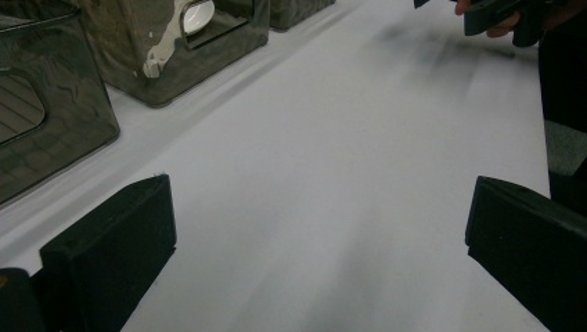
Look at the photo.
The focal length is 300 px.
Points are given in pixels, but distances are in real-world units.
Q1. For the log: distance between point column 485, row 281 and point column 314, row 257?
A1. That's roughly 91 mm.

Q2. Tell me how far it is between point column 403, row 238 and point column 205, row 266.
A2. The distance is about 108 mm.

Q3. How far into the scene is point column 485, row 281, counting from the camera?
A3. Point column 485, row 281 sits about 158 mm away.

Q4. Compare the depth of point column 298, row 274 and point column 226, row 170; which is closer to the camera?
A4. Point column 298, row 274 is closer to the camera.

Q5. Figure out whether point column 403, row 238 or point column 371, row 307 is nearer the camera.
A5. Going with point column 371, row 307.

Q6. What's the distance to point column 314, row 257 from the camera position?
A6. 156 mm, roughly.

